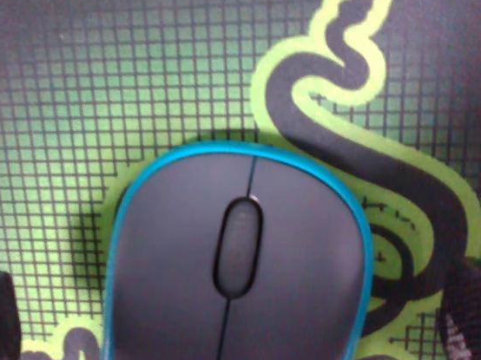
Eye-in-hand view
How far is the mouse @ 240,263 from the tool's pointing line, up or down, in the wrist camera image (mm)? A rough figure will do. Answer: Up 18mm.
Measure the sideways offset of the mouse @ 240,263 from the jaws. Answer in mm. A rough figure will do. Answer: Right 3mm.
What is the distance between the camera and the mouse @ 240,263 (mm)? A rough figure will do. Answer: 106mm.
